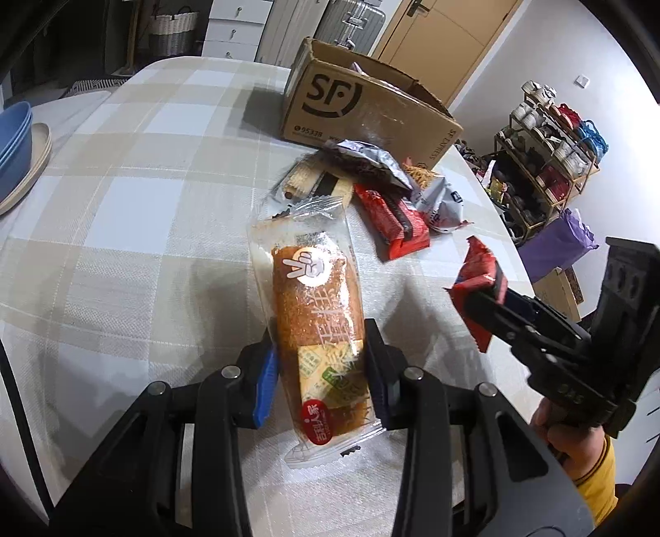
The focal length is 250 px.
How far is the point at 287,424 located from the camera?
135 millimetres

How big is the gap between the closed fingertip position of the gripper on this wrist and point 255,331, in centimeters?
6.3

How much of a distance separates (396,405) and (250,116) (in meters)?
0.378

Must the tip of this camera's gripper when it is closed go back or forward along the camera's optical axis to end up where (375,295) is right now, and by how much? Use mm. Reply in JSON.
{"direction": "forward", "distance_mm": 87}

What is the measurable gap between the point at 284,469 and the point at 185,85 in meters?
0.536

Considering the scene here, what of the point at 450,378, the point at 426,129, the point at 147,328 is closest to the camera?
the point at 147,328

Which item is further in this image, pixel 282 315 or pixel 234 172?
pixel 234 172

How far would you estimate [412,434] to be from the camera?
0.053 metres

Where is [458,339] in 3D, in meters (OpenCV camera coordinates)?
(0.132, 0.076, 0.223)

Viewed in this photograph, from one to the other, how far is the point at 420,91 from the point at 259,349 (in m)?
0.471

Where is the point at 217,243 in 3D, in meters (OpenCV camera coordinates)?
(-0.088, -0.016, 0.192)

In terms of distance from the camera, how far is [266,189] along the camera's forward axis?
0.242m

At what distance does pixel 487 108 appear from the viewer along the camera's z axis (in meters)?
2.231

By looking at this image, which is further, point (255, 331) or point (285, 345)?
point (255, 331)

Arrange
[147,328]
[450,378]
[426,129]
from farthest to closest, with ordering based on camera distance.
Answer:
[426,129]
[450,378]
[147,328]

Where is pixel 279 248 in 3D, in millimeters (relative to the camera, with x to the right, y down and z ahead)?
(-21, -7, 112)

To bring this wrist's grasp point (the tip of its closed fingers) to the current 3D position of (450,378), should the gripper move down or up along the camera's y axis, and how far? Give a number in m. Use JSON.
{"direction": "down", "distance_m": 0.070}

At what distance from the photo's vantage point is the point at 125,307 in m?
0.137

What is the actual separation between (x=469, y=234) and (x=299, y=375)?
0.346 metres

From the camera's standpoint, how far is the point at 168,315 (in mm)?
148

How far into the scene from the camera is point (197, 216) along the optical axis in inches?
7.78

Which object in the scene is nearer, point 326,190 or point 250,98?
point 326,190

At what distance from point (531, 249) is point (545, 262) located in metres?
0.157

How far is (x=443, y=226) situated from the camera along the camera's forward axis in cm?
25.5

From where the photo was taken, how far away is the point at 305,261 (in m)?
0.109

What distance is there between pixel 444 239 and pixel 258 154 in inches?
9.90

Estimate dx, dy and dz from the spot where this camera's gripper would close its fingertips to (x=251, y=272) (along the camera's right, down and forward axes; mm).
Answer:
(-58, -29, 60)
